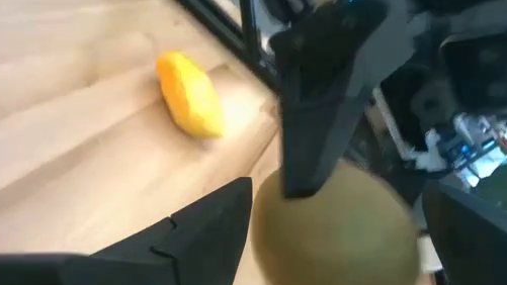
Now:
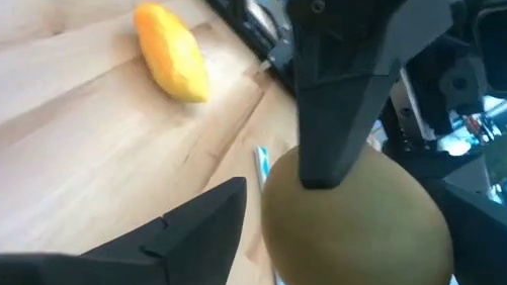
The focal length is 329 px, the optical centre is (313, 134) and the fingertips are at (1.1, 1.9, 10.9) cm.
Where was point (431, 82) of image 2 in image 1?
[406, 104]
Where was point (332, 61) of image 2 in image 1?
[312, 87]
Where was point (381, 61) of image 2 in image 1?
[350, 87]
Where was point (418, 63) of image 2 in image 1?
[393, 87]
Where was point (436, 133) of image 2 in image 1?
[416, 151]
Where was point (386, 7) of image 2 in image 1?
[356, 41]
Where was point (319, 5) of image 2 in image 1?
[297, 42]
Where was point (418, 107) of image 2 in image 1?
[397, 127]
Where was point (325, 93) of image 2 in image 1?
[304, 115]
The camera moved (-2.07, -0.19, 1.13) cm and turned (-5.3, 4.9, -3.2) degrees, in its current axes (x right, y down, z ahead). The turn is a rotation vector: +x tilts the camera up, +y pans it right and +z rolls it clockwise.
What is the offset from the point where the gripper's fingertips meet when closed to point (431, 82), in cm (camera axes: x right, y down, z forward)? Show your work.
Same point in image 1: (406, 104)
Lens distortion: small
Without the rotation = (406, 104) rotated by (5.3, -4.9, 3.2) degrees = (380, 78)
Disparity in x = 380 - 431 = -51 px
Pixels from centre = 380 - 313 = 67 px
Depth = (focal length * move right - pixels from centre * move ahead) / disparity = (329 * (-2.07) - 67 * 1.13) / (-51) = (-681.03 - 75.71) / (-51) = -756.74 / (-51) = 14.8 cm
Right of the camera = (x - centre x) * depth / focal length = (431 - 313) * 14.8 / 329 = 5.3 cm
Down from the camera = (y - centre y) * depth / focal length = (82 - 134) * 14.8 / 329 = -2.3 cm
Offset = (right, down, depth) - fingertips = (5.3, -2.3, 14.8) - (1.1, 1.9, 10.9) = (4.2, -4.2, 3.9) cm
Between the fingers? no
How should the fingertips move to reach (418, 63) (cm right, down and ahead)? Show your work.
Same point in image 1: (393, 87)
Lens distortion: small
Without the rotation = (393, 87) rotated by (5.3, -4.9, 3.2) degrees = (368, 60)
Disparity in x = 368 - 418 = -50 px
Pixels from centre = 368 - 313 = 55 px
Depth = (focal length * move right - pixels from centre * move ahead) / disparity = (329 * (-2.07) - 55 * 1.13) / (-50) = (-681.03 - 62.15) / (-50) = -743.18 / (-50) = 14.9 cm
Right of the camera = (x - centre x) * depth / focal length = (418 - 313) * 14.9 / 329 = 4.8 cm
Down from the camera = (y - centre y) * depth / focal length = (63 - 134) * 14.9 / 329 = -3.2 cm
Offset = (right, down, depth) - fingertips = (4.8, -3.2, 14.9) - (1.1, 1.9, 10.9) = (3.7, -5.1, 4.0) cm
Between the fingers? no
